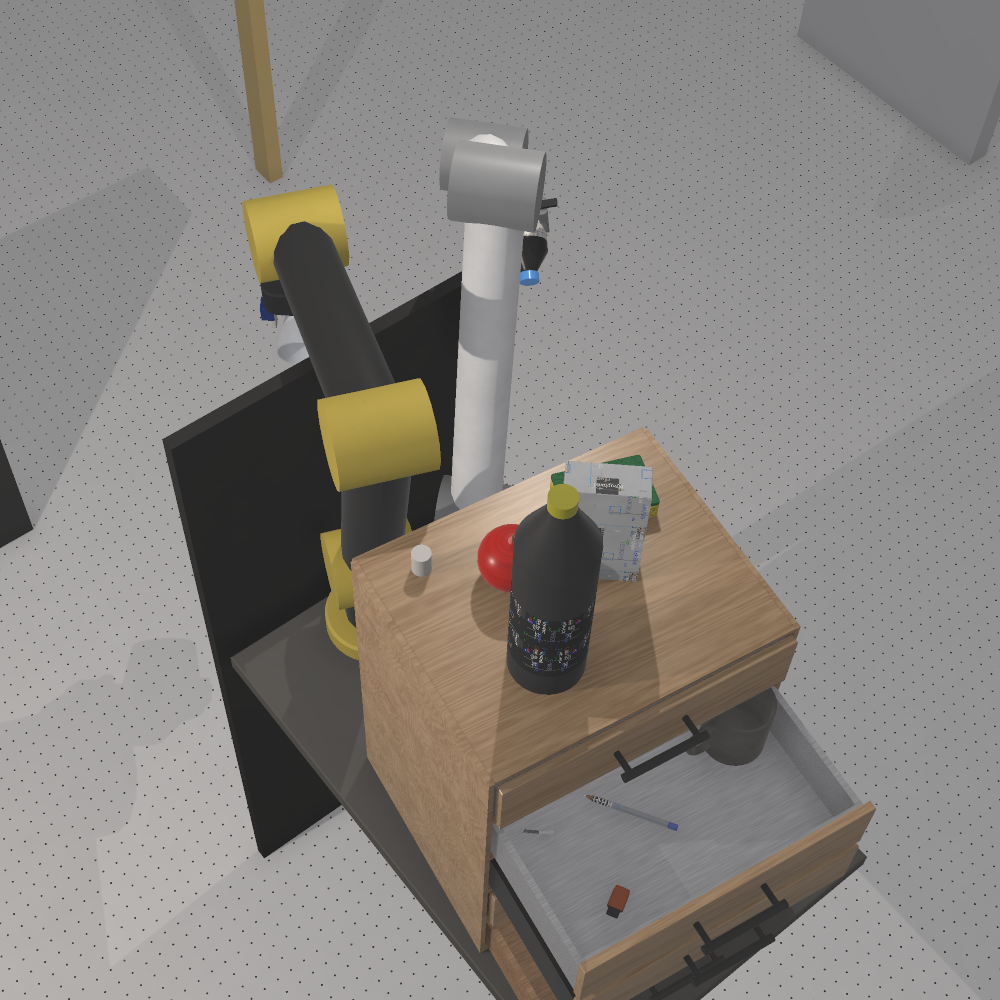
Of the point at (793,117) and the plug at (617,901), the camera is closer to the plug at (617,901).
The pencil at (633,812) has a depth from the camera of 1.9 meters.
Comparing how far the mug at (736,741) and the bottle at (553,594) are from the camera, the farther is the mug.
